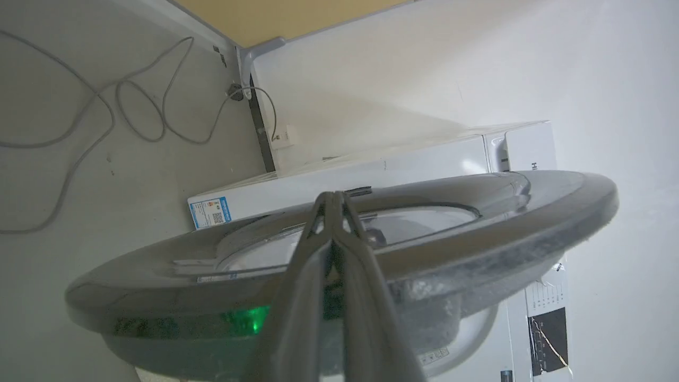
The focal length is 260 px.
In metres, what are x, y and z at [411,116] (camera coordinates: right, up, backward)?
(0.296, 0.272, -1.039)

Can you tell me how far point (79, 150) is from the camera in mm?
469

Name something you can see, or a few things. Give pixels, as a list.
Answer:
- washing machine door (477, 234)
- window (414, 222)

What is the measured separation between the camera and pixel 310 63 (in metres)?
1.093

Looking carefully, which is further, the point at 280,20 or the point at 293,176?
the point at 280,20

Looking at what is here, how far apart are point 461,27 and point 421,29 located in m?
0.144

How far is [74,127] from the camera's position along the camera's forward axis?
466 mm

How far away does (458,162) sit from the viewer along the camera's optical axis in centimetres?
50.7

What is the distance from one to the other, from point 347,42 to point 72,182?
0.977m

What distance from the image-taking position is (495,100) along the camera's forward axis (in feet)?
3.152

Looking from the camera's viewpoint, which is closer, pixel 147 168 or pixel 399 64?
pixel 147 168

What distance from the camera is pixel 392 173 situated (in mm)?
538

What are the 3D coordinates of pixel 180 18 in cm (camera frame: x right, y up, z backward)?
(-48.3, 50.9, -77.2)

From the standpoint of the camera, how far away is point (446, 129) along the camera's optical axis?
1.017 meters

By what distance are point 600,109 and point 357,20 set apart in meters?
0.958

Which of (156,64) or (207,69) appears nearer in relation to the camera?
(156,64)

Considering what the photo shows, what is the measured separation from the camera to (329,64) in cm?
107.5

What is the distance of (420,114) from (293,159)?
22.58 inches
